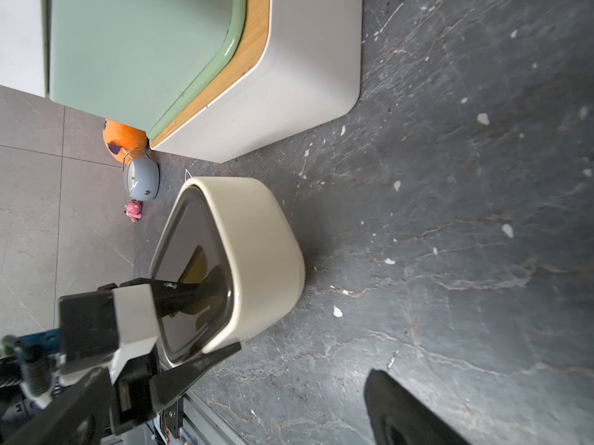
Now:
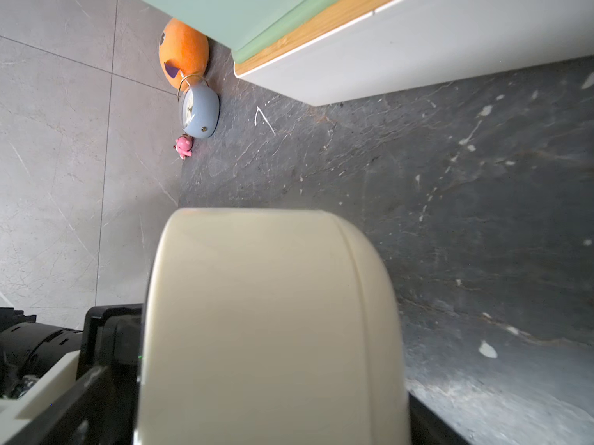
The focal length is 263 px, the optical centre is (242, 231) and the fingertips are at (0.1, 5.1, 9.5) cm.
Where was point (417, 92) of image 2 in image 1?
[274, 146]
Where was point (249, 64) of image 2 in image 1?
[157, 139]
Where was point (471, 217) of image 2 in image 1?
[312, 222]
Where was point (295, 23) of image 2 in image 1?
[175, 113]
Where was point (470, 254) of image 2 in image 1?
[317, 247]
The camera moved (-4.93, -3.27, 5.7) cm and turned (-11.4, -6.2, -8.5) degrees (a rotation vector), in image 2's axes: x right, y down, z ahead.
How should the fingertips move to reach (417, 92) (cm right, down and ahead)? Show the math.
In image 1: (274, 146)
Lens distortion: small
Without the rotation = (274, 146) rotated by (11.4, 6.2, 8.5) degrees = (326, 89)
Shift in x = 326 - 417 = -91 px
Pixels from centre = 326 - 242 = 84 px
Depth = (focal length * move right - pixels from centre * move ahead) / shift = (263 * (-4.93) - 84 * 5.7) / (-91) = (-1296.59 - 478.8) / (-91) = -1775.39 / (-91) = 19.5 cm
Right of the camera ≈ 13.1 cm
Down from the camera ≈ -9.7 cm
Offset = (right, down, depth) - fingertips = (13.1, -9.7, 19.5) - (0.1, 5.1, 9.5) = (13.0, -14.8, 10.0) cm
Between the fingers? no
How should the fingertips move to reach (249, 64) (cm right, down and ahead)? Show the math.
In image 1: (157, 139)
Lens distortion: small
Without the rotation = (157, 139) rotated by (11.4, 6.2, 8.5) degrees = (200, 68)
Shift in x = 200 - 249 = -49 px
Pixels from centre = 200 - 242 = -42 px
Depth = (focal length * move right - pixels from centre * move ahead) / shift = (263 * (-4.93) - (-42) * 5.7) / (-49) = (-1296.59 - (-239.4)) / (-49) = -1057.19 / (-49) = 21.6 cm
Right of the camera ≈ 0.6 cm
Down from the camera ≈ -12.8 cm
Offset = (right, down, depth) - fingertips = (0.6, -12.8, 21.6) - (0.1, 5.1, 9.5) = (0.5, -17.9, 12.1) cm
Between the fingers? no
